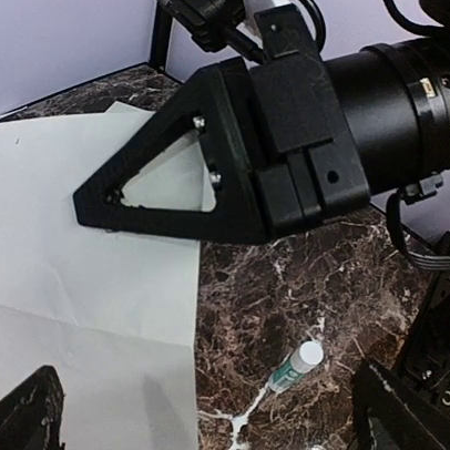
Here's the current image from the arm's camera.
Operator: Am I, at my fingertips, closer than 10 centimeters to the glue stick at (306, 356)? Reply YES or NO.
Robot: NO
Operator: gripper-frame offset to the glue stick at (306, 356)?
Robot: right 8.9 centimeters, then down 17.0 centimeters, then forward 15.2 centimeters
